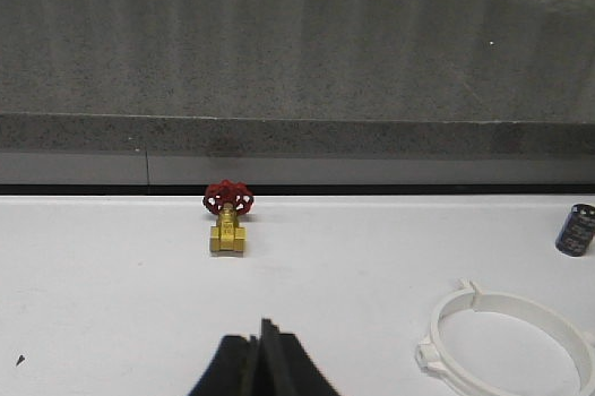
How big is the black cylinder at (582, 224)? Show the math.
Physical size ≈ 5.1 cm
Opposite edges: (568, 253), (591, 206)
Size in pixels = √((591 − 568)² + (253 − 206)²) = 52 px
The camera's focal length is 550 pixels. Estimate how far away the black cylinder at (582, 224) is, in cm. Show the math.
Distance from the camera = focal length × physical size / size in pixels = 550 × 5.1 / 52 = 53.9 cm
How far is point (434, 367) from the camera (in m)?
0.432
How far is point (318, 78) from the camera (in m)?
0.658
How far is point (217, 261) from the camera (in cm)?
53.5
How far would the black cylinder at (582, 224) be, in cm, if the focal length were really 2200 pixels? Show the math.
Distance from the camera = focal length × physical size / size in pixels = 2200 × 5.1 / 52 = 215.8 cm
